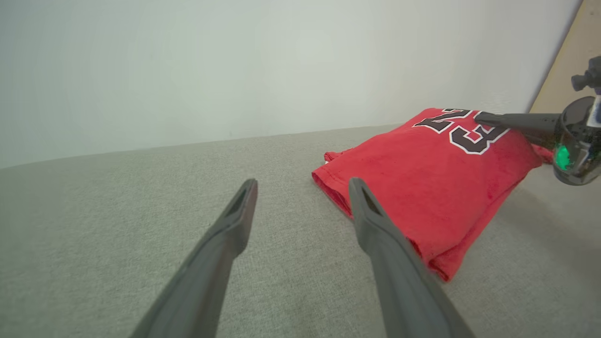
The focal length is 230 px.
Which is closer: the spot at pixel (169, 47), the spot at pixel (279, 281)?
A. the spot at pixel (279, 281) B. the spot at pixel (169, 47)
A.
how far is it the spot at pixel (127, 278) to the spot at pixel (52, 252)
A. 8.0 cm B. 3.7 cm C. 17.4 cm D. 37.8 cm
A.
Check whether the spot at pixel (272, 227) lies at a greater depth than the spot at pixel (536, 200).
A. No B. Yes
A.
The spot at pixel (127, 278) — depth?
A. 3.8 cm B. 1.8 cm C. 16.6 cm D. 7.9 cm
C.
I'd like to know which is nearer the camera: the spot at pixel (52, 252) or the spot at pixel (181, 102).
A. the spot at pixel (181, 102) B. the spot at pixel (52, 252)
B.
